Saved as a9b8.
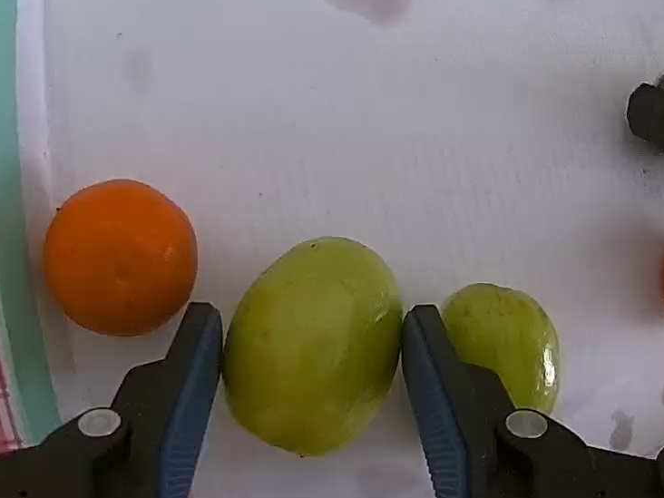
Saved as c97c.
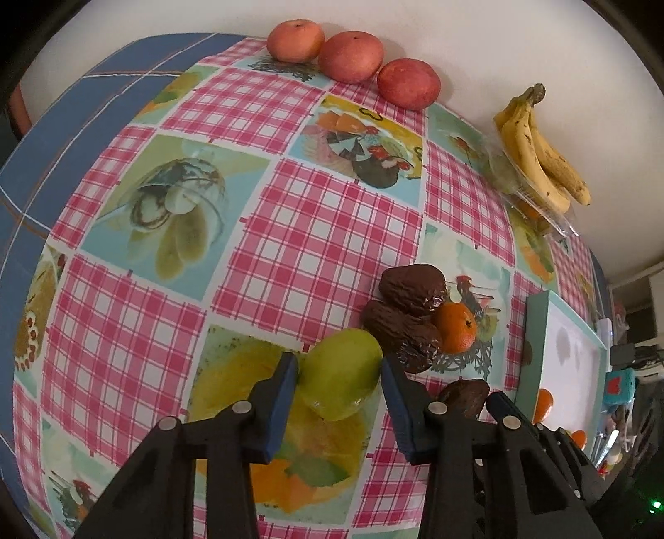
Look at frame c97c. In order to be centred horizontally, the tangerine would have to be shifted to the left.
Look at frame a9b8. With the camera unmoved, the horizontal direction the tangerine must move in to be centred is right.
